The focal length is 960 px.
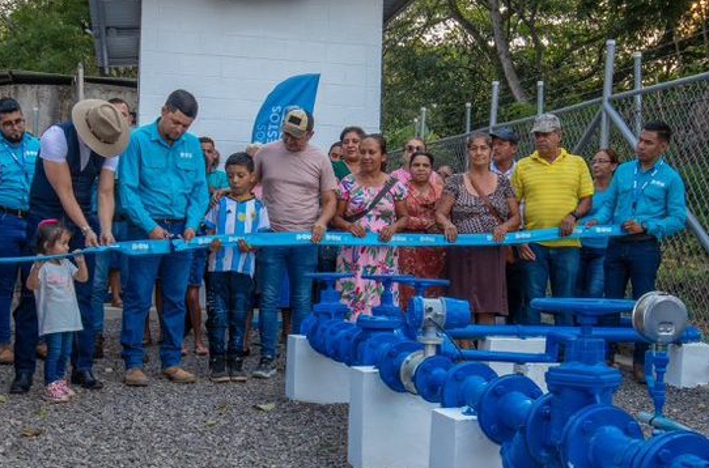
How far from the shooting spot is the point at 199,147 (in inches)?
275

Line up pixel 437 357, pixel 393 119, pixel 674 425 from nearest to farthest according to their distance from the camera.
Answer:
pixel 674 425 → pixel 437 357 → pixel 393 119

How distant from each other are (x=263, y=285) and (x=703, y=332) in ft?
11.3

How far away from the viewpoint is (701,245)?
7533mm

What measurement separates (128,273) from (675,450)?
4765mm

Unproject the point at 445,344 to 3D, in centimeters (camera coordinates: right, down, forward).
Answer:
(40, 49, 421)

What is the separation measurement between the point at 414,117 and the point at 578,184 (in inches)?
583

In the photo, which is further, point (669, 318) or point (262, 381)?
point (262, 381)

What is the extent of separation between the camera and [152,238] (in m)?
6.58

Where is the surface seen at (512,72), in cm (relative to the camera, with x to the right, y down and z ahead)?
(317, -325, 1968)

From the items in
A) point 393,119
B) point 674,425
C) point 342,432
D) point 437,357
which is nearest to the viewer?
point 674,425

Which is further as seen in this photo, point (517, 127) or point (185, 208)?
point (517, 127)

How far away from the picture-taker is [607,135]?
28.4 ft

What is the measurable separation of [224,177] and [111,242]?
2.79 meters

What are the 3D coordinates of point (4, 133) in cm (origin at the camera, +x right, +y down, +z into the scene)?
(-264, -75, 712)

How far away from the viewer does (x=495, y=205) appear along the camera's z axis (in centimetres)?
764

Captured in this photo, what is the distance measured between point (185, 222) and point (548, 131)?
2.93 m

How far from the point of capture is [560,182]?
7.63 metres

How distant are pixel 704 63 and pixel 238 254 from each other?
10.1 metres

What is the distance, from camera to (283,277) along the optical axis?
7.35 meters

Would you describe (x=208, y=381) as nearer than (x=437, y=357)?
No

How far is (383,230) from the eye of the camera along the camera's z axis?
24.3 ft

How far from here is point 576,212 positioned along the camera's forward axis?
7575mm
